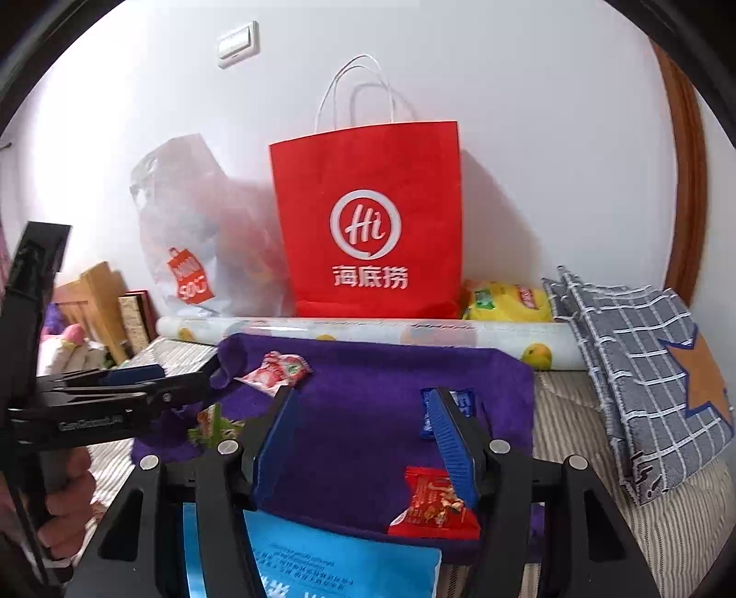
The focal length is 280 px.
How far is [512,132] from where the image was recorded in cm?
29.4

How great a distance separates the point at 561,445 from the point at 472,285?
0.259 metres

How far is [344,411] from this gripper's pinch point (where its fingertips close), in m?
0.147

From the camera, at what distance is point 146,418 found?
0.316 ft

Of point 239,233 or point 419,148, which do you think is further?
point 239,233

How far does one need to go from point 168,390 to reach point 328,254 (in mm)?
261

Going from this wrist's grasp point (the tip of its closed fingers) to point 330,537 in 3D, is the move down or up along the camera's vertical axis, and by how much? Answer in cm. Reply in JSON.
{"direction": "down", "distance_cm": 7.5}

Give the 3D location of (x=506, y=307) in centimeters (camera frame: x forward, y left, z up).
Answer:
(34.3, -19.0, 1.6)

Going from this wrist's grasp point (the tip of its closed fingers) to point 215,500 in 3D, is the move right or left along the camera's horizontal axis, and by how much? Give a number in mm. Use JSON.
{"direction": "left", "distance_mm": 36}

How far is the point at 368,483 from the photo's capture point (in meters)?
0.193

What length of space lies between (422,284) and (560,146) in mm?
306

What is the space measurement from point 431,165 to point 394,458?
28.1 centimetres

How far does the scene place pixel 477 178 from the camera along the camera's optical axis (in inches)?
13.65

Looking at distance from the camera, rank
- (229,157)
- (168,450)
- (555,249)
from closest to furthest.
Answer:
1. (168,450)
2. (555,249)
3. (229,157)

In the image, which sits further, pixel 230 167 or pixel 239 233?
pixel 230 167

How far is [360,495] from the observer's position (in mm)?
184

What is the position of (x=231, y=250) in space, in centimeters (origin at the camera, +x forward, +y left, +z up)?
(35.6, 18.4, 9.6)

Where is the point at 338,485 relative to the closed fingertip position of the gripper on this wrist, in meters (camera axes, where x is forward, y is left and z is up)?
(0.065, 0.021, -0.093)

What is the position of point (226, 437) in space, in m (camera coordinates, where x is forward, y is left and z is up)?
(0.187, 0.106, -0.091)

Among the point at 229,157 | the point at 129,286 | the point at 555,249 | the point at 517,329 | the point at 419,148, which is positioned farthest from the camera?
the point at 129,286

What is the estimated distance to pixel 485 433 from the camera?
0.263 feet

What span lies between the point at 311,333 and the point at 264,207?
0.255 metres

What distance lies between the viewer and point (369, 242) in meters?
0.327

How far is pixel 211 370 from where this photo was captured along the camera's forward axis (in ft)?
0.999

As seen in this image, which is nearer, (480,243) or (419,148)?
(419,148)

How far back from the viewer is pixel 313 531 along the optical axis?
11.6 cm

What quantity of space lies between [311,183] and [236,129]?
24.1cm
